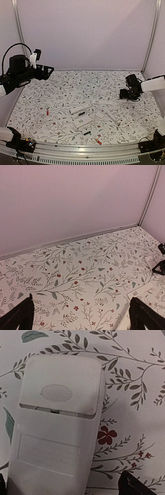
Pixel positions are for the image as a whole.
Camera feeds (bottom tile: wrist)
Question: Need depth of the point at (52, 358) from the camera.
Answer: Approx. 3.5 inches.

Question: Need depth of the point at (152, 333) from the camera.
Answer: Approx. 4.5 inches.

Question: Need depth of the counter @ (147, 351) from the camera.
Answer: Approx. 4.4 inches.

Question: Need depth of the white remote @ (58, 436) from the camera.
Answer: Approx. 3.3 inches.

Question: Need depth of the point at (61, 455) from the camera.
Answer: Approx. 3.3 inches.

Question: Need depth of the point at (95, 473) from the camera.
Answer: Approx. 4.2 inches.

